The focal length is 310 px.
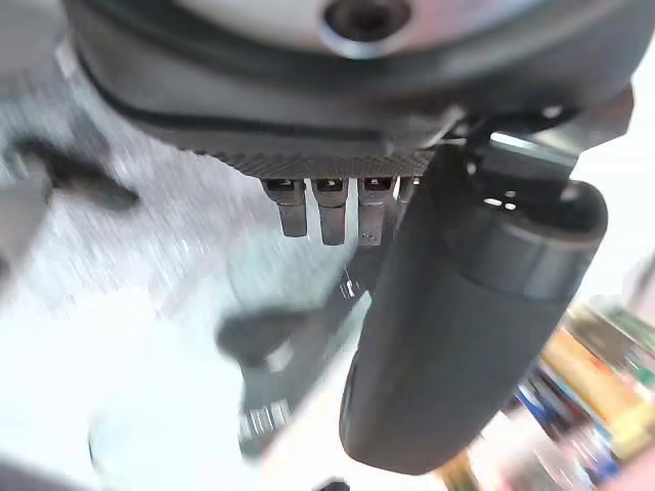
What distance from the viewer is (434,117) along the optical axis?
0.170 feet

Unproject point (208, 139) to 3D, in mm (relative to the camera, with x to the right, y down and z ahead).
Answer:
(-27, -24, 61)

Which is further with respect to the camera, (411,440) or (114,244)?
(114,244)

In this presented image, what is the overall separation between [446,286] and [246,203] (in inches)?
25.20

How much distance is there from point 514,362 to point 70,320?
86.6 cm

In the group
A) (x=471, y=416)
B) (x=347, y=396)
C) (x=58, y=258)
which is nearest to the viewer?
(x=471, y=416)

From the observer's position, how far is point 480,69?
0.143ft

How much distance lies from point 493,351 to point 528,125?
44 millimetres

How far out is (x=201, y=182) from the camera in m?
0.60

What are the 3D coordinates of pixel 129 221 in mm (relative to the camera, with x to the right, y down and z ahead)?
(-409, -73, 595)

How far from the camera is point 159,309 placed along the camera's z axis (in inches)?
28.27

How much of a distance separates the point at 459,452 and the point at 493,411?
0.074ft

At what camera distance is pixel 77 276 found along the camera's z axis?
616mm

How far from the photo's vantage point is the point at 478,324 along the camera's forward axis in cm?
6.2

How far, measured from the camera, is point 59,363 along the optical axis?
2.332 ft

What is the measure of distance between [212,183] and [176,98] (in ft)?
2.00

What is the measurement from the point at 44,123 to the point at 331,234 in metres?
0.58

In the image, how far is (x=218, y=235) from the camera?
0.67m

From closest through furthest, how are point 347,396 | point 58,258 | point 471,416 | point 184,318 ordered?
1. point 471,416
2. point 347,396
3. point 58,258
4. point 184,318

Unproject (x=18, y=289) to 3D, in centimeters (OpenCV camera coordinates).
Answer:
(-62.4, 5.9, 59.0)

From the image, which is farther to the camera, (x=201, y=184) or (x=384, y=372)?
(x=201, y=184)

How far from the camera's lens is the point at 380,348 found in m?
0.08

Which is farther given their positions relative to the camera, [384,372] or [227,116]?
[384,372]
